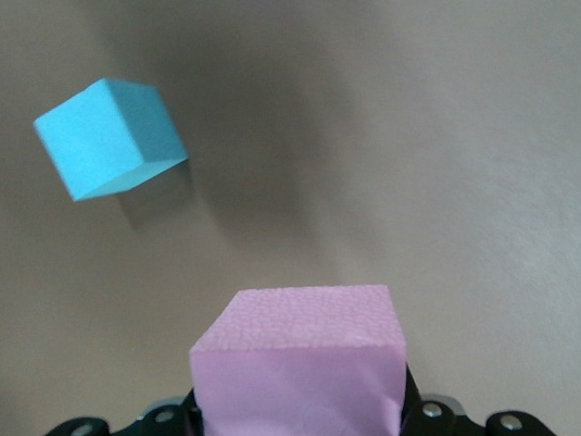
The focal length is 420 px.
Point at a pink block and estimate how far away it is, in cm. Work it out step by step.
Location: (298, 370)
Edges: (193, 380), (404, 380)
Apparent span = 404 - 193 = 211 px
Actual span ~ 5.6 cm
Distance from the camera = focal length * actual span / apparent span = 420 * 5.6 / 211 = 11.1 cm
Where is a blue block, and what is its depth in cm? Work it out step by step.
Location: (110, 137)
Edges: (56, 166), (164, 108)
Apparent span = sqrt((164 - 56)**2 + (166 - 108)**2) = 123 px
Actual span ~ 8.2 cm
Distance from the camera = focal length * actual span / apparent span = 420 * 8.2 / 123 = 28.0 cm
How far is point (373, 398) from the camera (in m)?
0.11
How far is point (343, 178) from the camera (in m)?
0.31
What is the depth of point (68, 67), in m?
0.33
